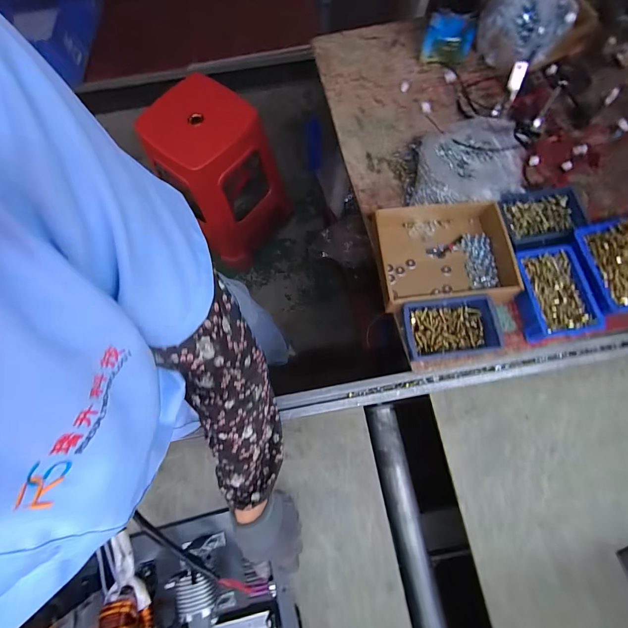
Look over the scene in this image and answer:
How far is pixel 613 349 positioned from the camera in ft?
1.999

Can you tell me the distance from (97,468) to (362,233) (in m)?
0.941

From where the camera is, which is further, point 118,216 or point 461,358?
point 461,358

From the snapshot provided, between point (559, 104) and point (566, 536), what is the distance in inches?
32.01

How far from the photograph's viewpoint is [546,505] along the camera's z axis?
0.533 meters

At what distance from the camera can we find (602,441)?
55.7 centimetres

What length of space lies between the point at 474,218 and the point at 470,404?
13.21 inches

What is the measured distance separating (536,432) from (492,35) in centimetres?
77.2

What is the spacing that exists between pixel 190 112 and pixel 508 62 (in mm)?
829

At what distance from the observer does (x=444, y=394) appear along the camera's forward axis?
590 mm

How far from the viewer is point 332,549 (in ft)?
1.730

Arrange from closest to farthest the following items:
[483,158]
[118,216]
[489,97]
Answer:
[118,216] < [483,158] < [489,97]

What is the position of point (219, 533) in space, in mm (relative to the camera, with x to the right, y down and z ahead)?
(-144, 333, 532)

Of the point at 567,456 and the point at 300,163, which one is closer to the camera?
the point at 567,456

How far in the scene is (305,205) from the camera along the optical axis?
5.158ft

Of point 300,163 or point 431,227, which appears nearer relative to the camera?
point 431,227

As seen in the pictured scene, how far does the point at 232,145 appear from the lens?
1014 mm

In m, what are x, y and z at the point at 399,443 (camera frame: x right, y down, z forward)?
(0.142, 0.215, 0.583)

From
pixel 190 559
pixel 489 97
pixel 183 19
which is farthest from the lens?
pixel 183 19

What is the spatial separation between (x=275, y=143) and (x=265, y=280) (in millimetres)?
749

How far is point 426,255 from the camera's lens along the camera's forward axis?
642 millimetres

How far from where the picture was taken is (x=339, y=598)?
511mm

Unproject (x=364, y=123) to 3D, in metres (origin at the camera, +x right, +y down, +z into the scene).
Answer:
(0.105, -0.400, 0.735)
